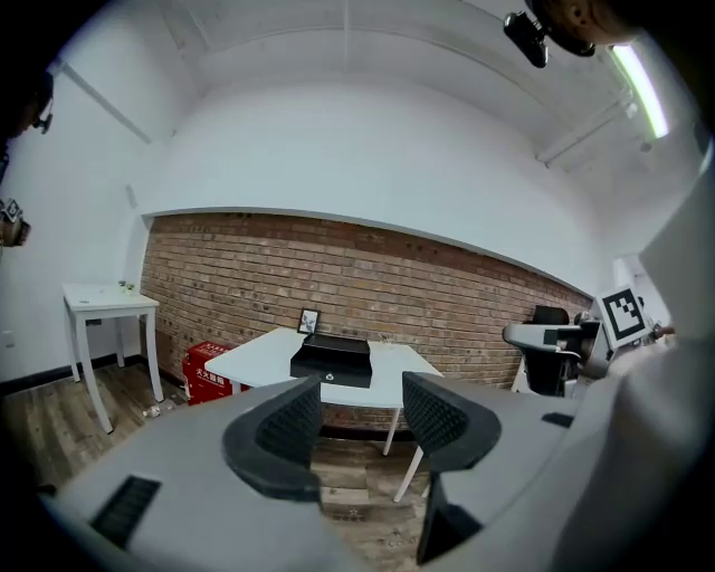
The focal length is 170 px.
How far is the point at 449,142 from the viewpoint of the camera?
91.4 cm

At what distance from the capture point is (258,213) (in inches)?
38.11

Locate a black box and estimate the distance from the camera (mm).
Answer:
(332,360), 565 mm

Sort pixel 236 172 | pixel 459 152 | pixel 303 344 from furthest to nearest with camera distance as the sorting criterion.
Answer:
pixel 459 152, pixel 236 172, pixel 303 344

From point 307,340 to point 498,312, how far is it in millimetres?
1305

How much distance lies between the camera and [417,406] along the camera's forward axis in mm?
94

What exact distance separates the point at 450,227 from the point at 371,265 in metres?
0.529

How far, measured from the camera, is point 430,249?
1.027 meters

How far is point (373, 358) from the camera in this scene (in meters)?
0.711

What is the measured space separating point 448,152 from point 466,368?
152.8cm

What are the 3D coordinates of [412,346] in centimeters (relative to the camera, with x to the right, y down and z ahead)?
(32.6, 37.0, 99.2)

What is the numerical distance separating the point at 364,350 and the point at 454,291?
76.8 cm

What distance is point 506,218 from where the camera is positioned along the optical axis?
0.928 metres

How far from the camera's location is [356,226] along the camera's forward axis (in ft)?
3.294

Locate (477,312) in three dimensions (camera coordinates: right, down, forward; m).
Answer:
(0.816, 0.171, 1.029)

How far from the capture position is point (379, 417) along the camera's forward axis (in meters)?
0.958

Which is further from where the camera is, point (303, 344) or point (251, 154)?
point (251, 154)

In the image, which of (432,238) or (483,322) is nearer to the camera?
(432,238)
